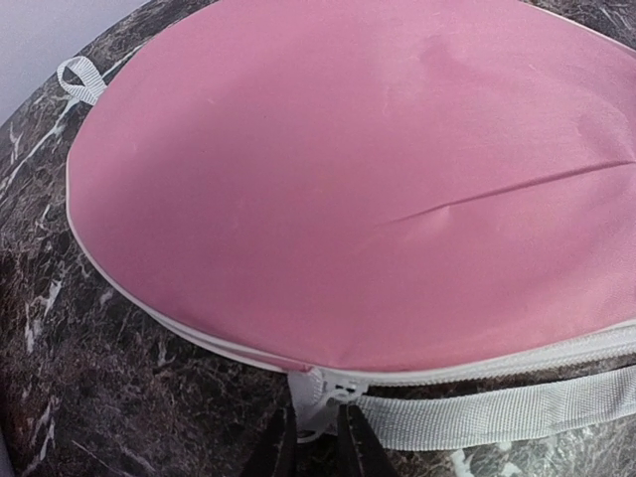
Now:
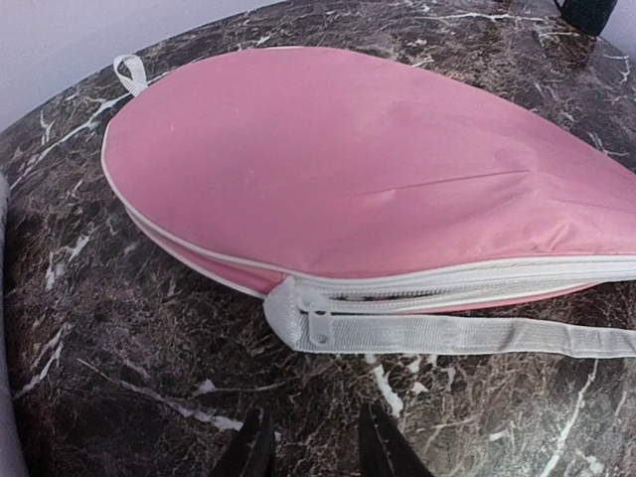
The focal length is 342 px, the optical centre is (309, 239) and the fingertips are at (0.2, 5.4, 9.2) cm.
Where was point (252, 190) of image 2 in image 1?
[244, 229]
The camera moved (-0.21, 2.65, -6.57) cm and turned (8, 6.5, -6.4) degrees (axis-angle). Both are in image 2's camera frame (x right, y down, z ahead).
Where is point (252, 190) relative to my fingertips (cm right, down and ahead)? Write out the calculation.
Match in image 1: (244, 229)
Lens distortion: small
Without the rotation = (244, 229) rotated by (-8, -6.5, 6.4) degrees = (201, 268)
Parallax in y = 268 - 190 = 78 px
Pixels from centre = 268 - 239 = 29 px
Depth = (focal length * move down - pixels from centre * move ahead) / parallax = (342 * 2.65 - 29 * (-6.57)) / 78 = (906.3 - (-190.53)) / 78 = 1096.83 / 78 = 14.1 cm
Right of the camera = (x - centre x) * depth / focal length = (252 - 309) * 14.1 / 342 = -2.3 cm
Down from the camera = (y - centre y) * depth / focal length = (190 - 239) * 14.1 / 342 = -2.0 cm
From the fingertips = (right, down, depth) - fingertips = (-2.3, -2.0, 14.1) - (0.2, 5.4, 9.2) = (-2.5, -7.4, 4.9) cm
Between the fingers? no
